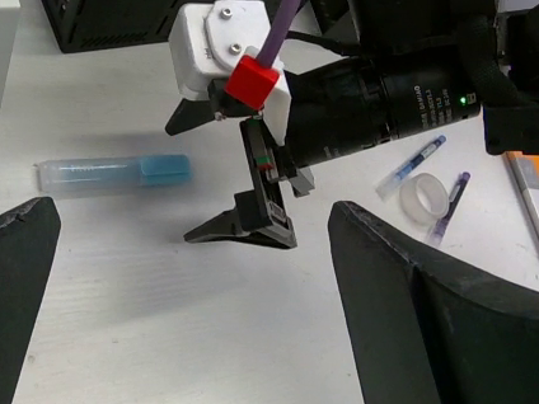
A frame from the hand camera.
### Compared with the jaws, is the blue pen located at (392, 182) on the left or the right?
Right.

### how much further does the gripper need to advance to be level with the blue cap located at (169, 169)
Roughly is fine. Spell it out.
Sixteen centimetres.

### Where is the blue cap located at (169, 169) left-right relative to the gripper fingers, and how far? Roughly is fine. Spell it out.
Three centimetres left.

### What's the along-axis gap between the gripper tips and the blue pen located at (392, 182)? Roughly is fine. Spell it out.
Twenty-three centimetres.

